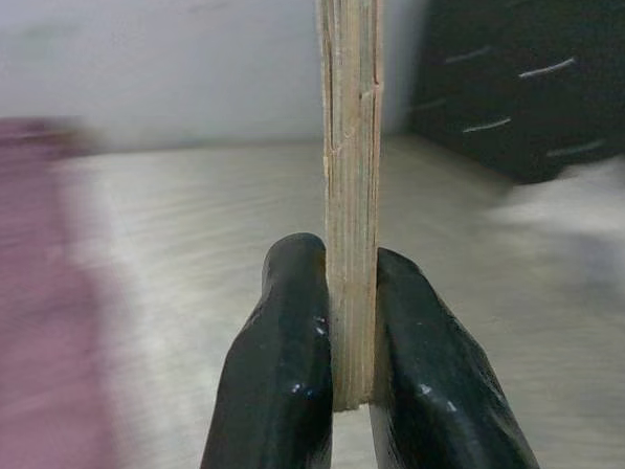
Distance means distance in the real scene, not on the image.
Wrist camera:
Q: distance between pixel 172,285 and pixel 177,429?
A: Around 28.5 centimeters.
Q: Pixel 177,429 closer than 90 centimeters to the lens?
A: Yes.
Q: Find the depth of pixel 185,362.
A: Around 57.6 centimeters.
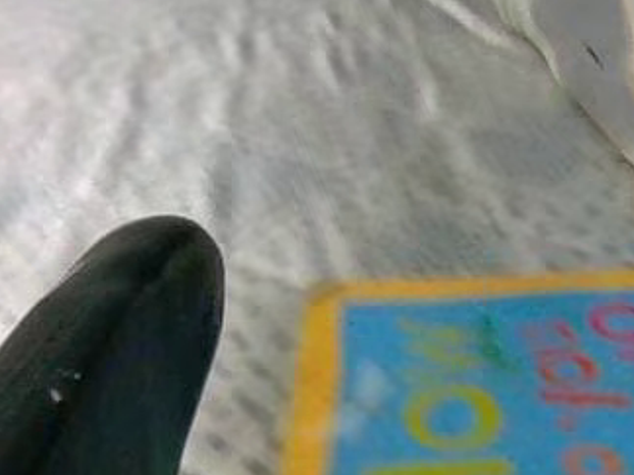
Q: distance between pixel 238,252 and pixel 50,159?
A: Around 19.8 centimeters.
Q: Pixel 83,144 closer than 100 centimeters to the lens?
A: Yes.
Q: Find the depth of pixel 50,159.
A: Around 53.4 centimeters.
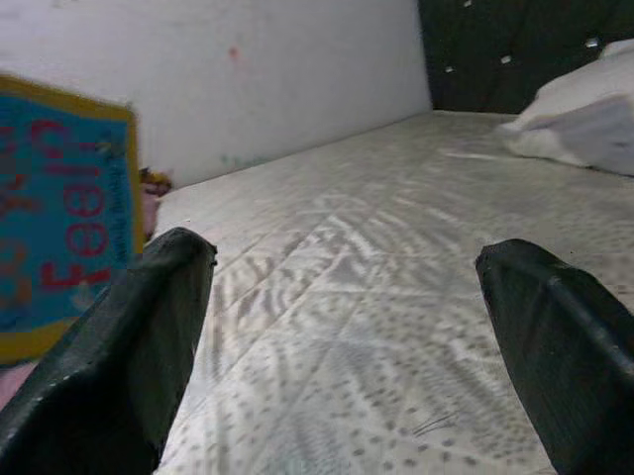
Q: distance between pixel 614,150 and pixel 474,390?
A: Around 57.0 centimeters.
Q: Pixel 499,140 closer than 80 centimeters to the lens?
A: No.
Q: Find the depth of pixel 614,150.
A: Around 68.7 centimeters.
